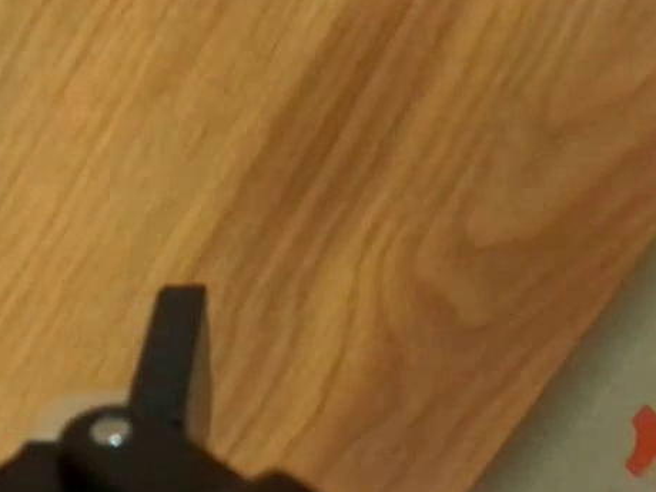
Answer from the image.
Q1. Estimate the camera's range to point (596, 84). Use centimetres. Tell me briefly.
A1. Point (596, 84) sits about 24.0 cm away.

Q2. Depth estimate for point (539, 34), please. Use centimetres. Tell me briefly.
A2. Approximately 23.4 cm.

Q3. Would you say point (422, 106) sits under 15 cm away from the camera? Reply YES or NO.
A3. NO

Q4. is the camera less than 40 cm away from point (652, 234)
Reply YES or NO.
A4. YES

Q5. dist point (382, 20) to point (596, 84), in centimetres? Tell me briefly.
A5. I get 5.3 cm.

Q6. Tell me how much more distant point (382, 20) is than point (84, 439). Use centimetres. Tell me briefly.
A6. 11.5 cm more distance.

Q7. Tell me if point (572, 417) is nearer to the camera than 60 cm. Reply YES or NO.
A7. YES

